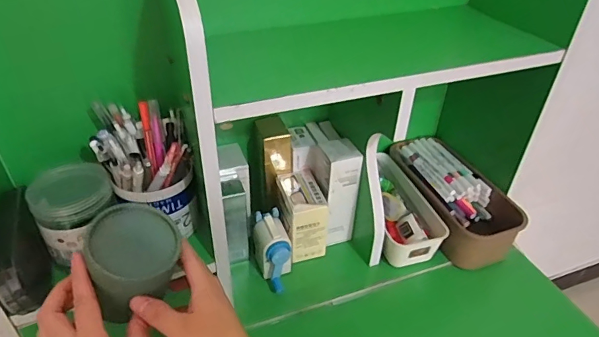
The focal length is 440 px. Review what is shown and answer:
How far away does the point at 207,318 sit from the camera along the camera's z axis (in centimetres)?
37.8

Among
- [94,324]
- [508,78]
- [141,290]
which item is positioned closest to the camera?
[94,324]

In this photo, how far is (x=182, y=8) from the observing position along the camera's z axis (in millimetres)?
355

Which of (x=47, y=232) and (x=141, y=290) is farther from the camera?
(x=47, y=232)

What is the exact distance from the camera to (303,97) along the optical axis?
431mm

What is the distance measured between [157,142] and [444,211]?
16.10 inches

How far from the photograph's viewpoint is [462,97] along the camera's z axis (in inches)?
28.42

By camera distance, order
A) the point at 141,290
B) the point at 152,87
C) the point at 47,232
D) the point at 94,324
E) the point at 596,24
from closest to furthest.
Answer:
the point at 94,324
the point at 141,290
the point at 47,232
the point at 152,87
the point at 596,24

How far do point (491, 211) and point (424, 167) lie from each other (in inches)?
4.76

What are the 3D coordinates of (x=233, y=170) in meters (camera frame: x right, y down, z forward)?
(-0.091, 0.003, 0.606)

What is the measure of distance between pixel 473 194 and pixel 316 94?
0.377m

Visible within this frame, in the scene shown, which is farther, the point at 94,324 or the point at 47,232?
the point at 47,232

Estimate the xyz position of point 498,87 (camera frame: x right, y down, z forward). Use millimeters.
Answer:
(292, -119, 649)

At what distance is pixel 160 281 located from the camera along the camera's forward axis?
43.7 cm

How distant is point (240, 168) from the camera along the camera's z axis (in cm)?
60.7

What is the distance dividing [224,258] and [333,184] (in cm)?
18.1

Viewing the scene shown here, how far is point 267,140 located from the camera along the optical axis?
1.967 feet

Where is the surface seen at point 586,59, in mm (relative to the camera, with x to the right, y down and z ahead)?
(920, -352, 1424)

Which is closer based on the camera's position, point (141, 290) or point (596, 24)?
point (141, 290)

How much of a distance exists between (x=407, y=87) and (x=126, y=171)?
1.021ft

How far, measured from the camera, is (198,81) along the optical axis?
0.380 metres

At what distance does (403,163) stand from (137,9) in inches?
18.29

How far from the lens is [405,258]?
62.5 cm
